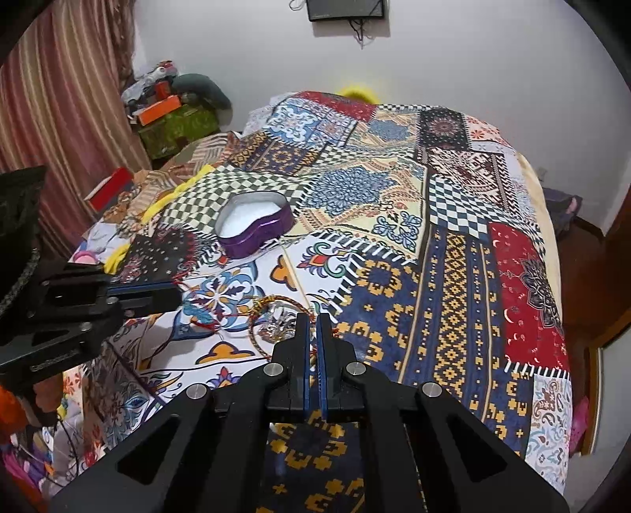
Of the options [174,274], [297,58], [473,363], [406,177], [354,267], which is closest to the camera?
[473,363]

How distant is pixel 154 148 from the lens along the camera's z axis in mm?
1378

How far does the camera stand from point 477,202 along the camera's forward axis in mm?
317

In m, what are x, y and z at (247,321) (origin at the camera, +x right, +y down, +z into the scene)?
(-0.049, 0.048, 0.188)

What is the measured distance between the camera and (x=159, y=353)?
15.4 cm

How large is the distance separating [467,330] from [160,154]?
1922mm

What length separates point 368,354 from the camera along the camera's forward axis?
15.5cm

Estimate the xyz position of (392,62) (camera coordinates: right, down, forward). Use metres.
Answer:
(0.446, -1.043, 0.906)

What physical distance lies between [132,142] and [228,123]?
76.5 cm

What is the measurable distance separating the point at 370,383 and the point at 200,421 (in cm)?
5.3

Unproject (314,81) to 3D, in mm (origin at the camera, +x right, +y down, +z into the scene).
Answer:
(42, -1054, 1147)

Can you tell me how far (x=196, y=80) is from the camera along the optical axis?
1130 millimetres

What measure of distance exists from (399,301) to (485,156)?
0.507 metres

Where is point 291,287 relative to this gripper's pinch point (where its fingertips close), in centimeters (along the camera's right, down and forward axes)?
(-1.5, -1.4, 7.9)

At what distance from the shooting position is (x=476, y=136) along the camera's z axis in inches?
18.18

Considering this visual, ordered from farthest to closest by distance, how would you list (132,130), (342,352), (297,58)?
(132,130)
(297,58)
(342,352)

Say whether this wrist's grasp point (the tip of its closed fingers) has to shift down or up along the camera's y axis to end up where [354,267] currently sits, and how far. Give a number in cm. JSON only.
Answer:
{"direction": "up", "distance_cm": 3.1}

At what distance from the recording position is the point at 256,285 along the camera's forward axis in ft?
0.703

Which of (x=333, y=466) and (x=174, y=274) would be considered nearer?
(x=333, y=466)

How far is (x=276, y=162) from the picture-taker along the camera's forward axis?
49.5cm

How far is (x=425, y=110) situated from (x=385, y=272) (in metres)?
0.691

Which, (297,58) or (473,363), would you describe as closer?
(473,363)

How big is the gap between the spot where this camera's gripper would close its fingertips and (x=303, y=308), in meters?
0.061

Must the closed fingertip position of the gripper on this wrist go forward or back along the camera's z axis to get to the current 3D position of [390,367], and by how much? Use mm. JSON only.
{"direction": "forward", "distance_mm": 22}

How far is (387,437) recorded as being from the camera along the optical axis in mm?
47

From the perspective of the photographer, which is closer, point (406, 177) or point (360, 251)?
point (360, 251)

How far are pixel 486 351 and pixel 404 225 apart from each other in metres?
0.158
